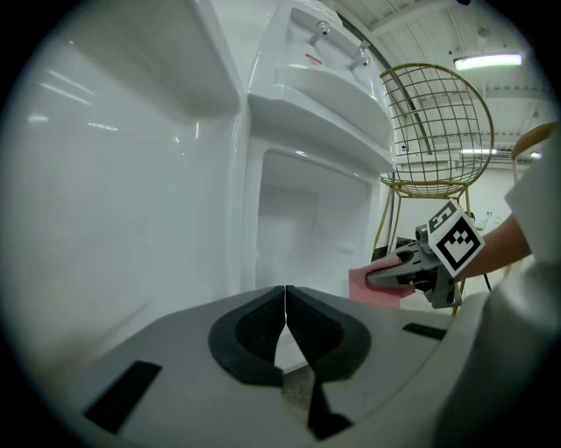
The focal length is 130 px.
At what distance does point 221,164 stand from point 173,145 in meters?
0.037

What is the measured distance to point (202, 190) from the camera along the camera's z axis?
8.9cm

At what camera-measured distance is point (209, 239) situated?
9.7 cm

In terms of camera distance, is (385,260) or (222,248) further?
(385,260)

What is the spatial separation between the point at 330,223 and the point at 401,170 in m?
0.978

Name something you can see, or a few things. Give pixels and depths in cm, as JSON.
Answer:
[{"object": "pink cloth", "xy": [359, 285], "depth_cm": 21.9}]

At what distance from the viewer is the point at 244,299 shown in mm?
82

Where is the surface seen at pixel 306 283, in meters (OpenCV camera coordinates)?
(0.075, 0.192, 0.386)

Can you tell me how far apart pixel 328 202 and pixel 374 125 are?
21.7 centimetres

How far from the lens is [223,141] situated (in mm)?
89

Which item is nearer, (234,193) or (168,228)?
(168,228)

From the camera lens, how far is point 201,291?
0.097m

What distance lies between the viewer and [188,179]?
0.081 metres

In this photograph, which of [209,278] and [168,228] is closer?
[168,228]

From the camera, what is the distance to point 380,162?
7.55 inches

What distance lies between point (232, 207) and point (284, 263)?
295mm

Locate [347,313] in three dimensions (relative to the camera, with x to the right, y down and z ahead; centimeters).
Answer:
(3.7, 5.1, 6.1)

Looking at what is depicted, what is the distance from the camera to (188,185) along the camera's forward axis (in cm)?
8.2
